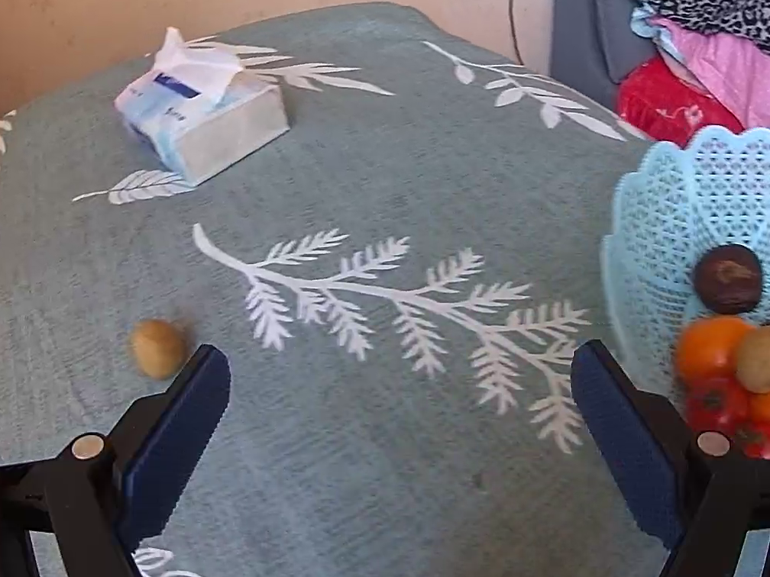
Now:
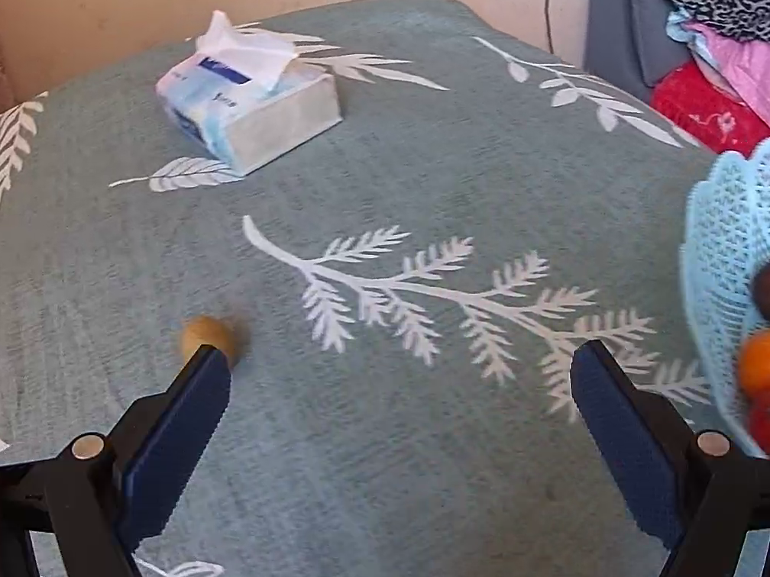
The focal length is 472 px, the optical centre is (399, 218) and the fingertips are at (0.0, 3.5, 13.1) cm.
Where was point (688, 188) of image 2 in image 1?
[617, 179]
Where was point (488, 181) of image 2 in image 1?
[427, 182]
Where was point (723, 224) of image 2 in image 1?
[659, 214]
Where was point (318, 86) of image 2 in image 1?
[264, 97]
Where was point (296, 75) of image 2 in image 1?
[242, 87]
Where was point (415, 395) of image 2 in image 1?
[349, 389]
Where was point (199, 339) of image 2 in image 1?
[150, 341]
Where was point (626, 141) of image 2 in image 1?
[567, 137]
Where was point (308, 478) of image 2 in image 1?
[248, 468]
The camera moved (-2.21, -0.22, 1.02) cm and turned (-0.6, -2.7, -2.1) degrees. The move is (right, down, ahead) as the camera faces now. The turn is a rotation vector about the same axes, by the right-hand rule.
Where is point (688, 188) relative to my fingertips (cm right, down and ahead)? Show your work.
In image 1: (617, 179)
Lens distortion: too large to triangulate
Depth by eye: about 26.1 cm
Right of the camera: about 18.5 cm
Down from the camera: about -2.0 cm
From the fingertips = (right, down, depth) - fingertips = (18.5, -2.0, 26.1) - (0.0, 3.5, 13.1) = (18.5, -5.5, 13.0) cm
Between the fingers? no
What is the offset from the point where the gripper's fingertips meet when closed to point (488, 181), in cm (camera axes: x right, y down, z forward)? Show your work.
In image 1: (427, 182)
Lens distortion: small
With the camera's turn undone = (427, 182) rotated by (0.6, 2.7, 2.1) degrees = (451, 178)
Parallax in x = 451 - 488 = -37 px
Pixels from centre = 451 - 399 = 52 px
Depth = (focal length * move right - pixels from centre * move ahead) / parallax = (472 * (-2.21) - 52 * 1.02) / (-37) = (-1043.12 - 53.04) / (-37) = -1096.16 / (-37) = 29.6 cm
Right of the camera = (x - centre x) * depth / focal length = (488 - 399) * 29.6 / 472 = 5.6 cm
Down from the camera = (y - centre y) * depth / focal length = (181 - 218) * 29.6 / 472 = -2.3 cm
From the fingertips = (right, down, depth) - fingertips = (5.6, -2.3, 29.6) - (0.0, 3.5, 13.1) = (5.6, -5.8, 16.5) cm
Between the fingers? no
